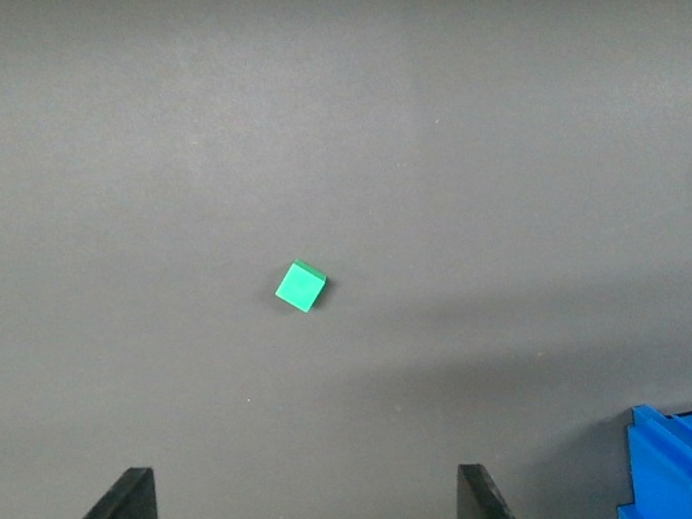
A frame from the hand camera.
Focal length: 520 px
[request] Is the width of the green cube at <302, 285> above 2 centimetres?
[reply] Yes.
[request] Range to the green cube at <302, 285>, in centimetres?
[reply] Approximately 51.0 centimetres.
